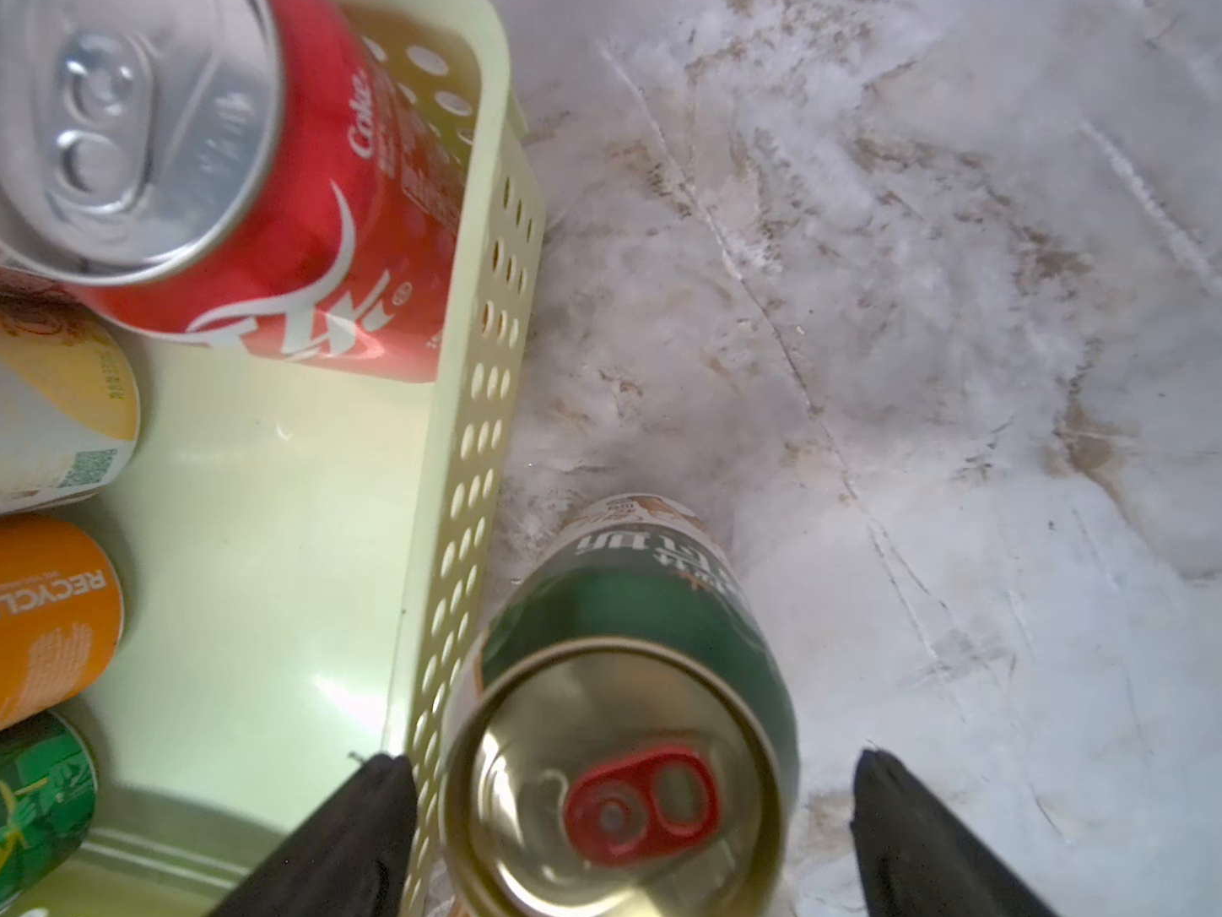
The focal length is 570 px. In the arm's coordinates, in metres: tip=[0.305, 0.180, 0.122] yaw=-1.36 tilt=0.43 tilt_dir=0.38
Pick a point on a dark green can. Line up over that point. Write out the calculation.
Dark green can: pixel (616, 699)
Going straight down, the gripper lands at: (637, 783)
Error right in the picture ≈ -0.003 m
Error up in the picture ≈ 0.016 m
Picture right, in the arm's axes = (cos(yaw), sin(yaw)) = (cos(-1.36), sin(-1.36)) = (0.209, -0.978)
Picture up, in the arm's axes = (-sin(yaw), cos(yaw)) = (0.978, 0.209)
Move = error right × picture right + error up × picture up = -0.003 × (0.209, -0.978) + 0.016 × (0.978, 0.209) = (0.015, 0.006) m
Target = tip + move = (0.305, 0.180) + (0.015, 0.006) = (0.320, 0.186) m
Distance to move = √(0.015² + 0.006²) = 0.016 m
Lined up before the move (within 0.02 m)? 0.016 < 0.02, so yes
